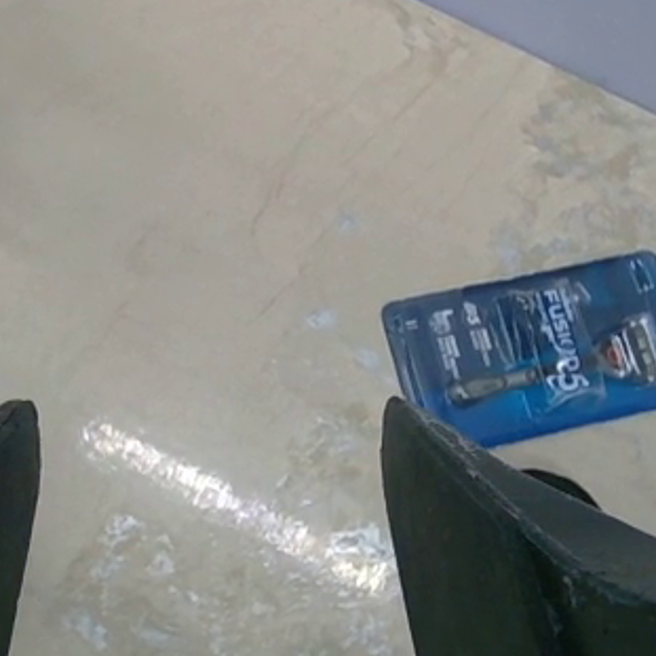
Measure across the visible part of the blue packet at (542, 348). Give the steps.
True size ≈ 10.0 cm
Edge pixels: (526, 276), (560, 429)
Size in the image = √((560 − 526)² + (429 − 276)²) = 157 px
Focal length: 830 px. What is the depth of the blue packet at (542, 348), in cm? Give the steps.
Distance from the camera = focal length × true size / size in the image = 830 × 10.0 / 157 = 52.9 cm
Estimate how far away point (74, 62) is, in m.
0.557
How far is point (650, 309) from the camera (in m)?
0.544
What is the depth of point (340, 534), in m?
0.496
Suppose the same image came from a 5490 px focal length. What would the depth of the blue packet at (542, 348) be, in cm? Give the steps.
Distance from the camera = focal length × true size / size in the image = 5490 × 10.0 / 157 = 349.7 cm
